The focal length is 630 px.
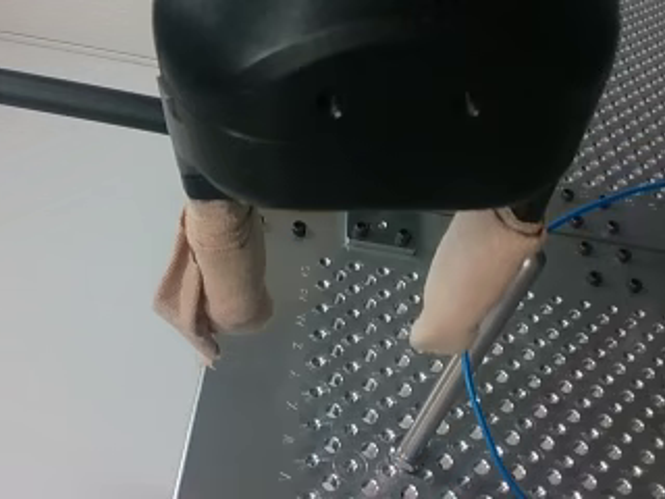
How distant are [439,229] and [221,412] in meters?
0.22

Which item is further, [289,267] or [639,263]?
[639,263]

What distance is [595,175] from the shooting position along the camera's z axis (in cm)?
55.0

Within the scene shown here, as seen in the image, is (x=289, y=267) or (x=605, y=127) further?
(x=605, y=127)

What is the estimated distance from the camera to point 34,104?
1.754 ft

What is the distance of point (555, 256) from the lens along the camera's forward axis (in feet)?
1.53

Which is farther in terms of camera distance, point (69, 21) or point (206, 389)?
point (69, 21)

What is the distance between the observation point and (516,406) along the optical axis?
36.8 centimetres

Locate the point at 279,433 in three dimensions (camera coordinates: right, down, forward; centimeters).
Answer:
(-2.8, 9.6, 32.6)

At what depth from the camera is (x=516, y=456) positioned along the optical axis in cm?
34.4

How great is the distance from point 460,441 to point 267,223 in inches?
7.48

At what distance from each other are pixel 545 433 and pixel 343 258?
0.534ft

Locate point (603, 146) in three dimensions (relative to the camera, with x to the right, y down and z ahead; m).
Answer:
(0.246, -0.093, 0.585)

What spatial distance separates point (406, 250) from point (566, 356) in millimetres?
122

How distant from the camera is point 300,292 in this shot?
0.40m

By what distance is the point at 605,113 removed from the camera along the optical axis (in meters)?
0.63

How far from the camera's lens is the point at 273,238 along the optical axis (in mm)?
425

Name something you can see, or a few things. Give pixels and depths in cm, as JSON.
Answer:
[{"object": "thin metal post", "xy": [447, 400], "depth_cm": 28.2}]
